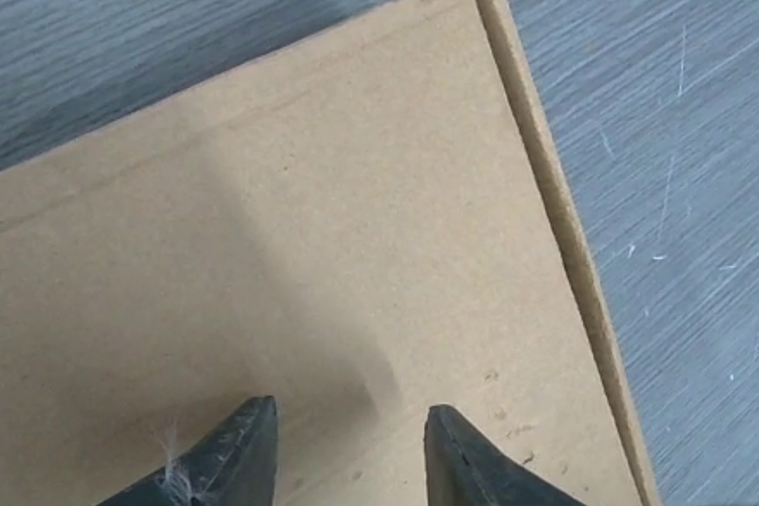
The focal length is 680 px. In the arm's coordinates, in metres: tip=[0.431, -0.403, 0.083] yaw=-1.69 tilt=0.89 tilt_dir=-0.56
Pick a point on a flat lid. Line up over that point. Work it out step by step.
Flat lid: at (319, 204)
Going straight down, the gripper lands at: (333, 402)
Error right in the image: about -0.005 m
Error up in the image: about 0.044 m
Image right, in the arm's axes = (cos(yaw), sin(yaw)) = (cos(-1.69), sin(-1.69)) = (-0.119, -0.993)
Image up, in the arm's axes = (-sin(yaw), cos(yaw)) = (0.993, -0.119)
Move = error right * image right + error up * image up = -0.005 * (-0.119, -0.993) + 0.044 * (0.993, -0.119) = (0.044, 0.000) m
Goal = tip + move = (0.431, -0.403) + (0.044, 0.000) = (0.475, -0.403) m
Length of the move = sqrt(0.044^2 + 0.000^2) = 0.044 m
Lined up already (within 0.02 m)? 0.044 >= 0.02, so no
